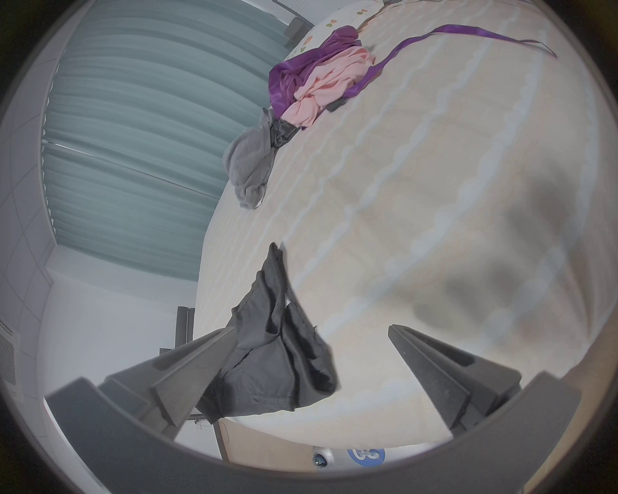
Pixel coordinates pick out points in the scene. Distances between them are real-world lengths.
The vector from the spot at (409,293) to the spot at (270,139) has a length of 48.5 cm.
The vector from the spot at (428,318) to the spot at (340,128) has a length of 27.4 cm.
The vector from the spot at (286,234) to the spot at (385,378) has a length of 22.7 cm.
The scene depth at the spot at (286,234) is 26.7 cm.
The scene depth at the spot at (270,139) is 41.1 cm.
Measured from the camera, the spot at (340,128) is 22.8 cm away.
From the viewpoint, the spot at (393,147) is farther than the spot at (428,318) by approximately 5.4 cm.
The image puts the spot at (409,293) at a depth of 11.1 cm.
